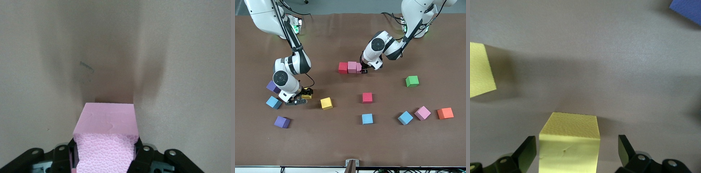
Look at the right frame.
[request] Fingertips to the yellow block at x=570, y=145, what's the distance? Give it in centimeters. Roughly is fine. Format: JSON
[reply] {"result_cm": 4}
